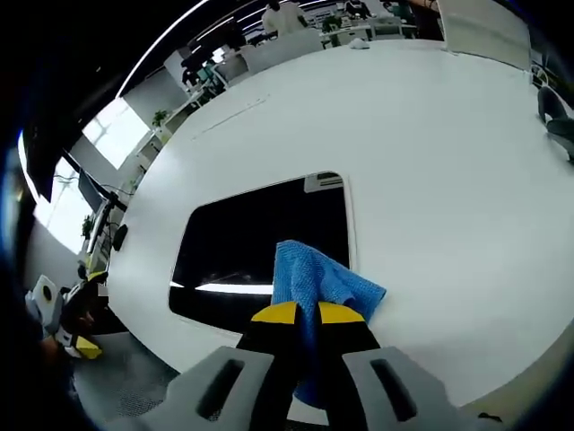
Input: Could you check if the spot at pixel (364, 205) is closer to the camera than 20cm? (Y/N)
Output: Y
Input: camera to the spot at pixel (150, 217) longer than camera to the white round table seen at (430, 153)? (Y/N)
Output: Y
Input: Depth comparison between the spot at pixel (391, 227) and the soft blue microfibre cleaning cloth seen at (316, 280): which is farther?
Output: the spot at pixel (391, 227)
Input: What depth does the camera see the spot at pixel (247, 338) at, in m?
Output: ~0.07m
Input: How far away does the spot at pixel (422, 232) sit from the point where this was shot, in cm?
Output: ~13cm
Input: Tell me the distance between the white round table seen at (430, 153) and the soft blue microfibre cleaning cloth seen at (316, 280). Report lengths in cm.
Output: ~18cm
